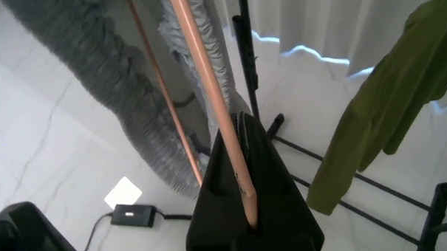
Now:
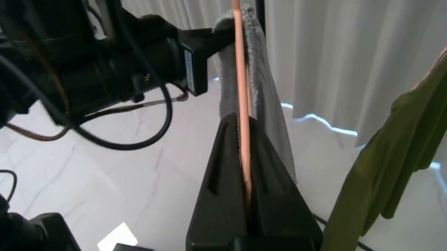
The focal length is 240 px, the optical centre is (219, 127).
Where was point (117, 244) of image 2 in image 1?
[117, 205]
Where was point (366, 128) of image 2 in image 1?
[359, 55]
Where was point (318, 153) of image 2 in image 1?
[309, 88]
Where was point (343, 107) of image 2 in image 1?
[334, 34]
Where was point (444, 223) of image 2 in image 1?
[433, 143]
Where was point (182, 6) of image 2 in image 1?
out of view
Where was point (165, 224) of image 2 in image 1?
[160, 180]
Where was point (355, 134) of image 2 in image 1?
[347, 62]
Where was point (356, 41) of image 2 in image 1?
out of view
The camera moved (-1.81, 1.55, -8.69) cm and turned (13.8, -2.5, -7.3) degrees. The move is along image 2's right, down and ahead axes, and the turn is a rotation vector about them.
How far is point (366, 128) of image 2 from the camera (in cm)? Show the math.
In image 1: (359, 55)
Lens distortion: small
Corrected for the turn = (359, 55) rotated by (-13.8, 2.5, 7.3) degrees = (373, 132)
Parallax in x = 373 - 366 = 7 px, too small to triangulate
Depth ≈ 126.5 cm
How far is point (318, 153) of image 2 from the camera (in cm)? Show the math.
In image 1: (309, 88)
Lens distortion: small
Corrected for the turn = (309, 88) rotated by (-13.8, 2.5, 7.3) degrees = (321, 158)
Parallax in y = 158 - 153 = 5 px, too small to triangulate
Depth ≈ 137.9 cm
